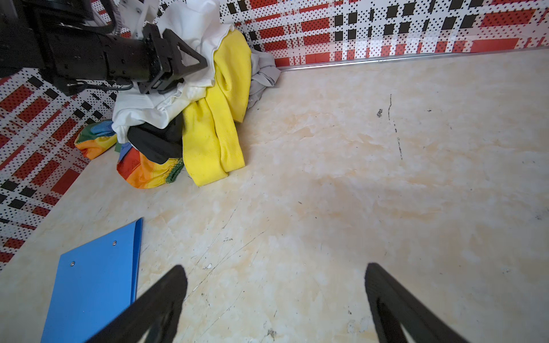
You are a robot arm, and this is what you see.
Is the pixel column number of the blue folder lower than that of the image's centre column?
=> yes
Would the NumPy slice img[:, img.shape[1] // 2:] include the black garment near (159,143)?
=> no
